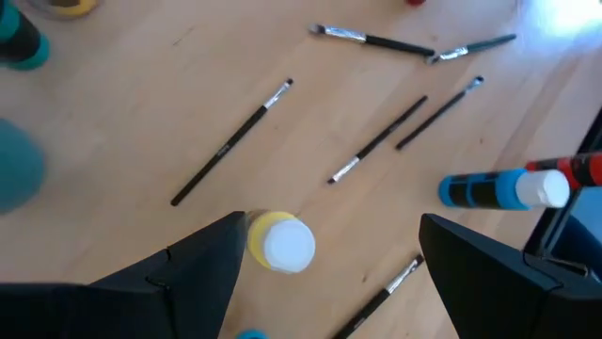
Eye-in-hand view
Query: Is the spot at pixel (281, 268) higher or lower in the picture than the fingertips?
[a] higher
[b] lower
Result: b
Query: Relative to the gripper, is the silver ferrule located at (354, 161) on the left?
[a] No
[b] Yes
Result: a
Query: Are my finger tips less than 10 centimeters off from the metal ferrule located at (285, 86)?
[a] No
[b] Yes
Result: a
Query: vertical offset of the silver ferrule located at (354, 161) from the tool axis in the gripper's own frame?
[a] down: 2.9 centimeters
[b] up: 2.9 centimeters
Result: a
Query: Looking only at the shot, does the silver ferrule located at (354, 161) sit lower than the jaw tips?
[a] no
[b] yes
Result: a
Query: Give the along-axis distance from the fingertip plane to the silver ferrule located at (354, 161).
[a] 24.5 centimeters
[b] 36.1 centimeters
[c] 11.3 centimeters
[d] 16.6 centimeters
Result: d
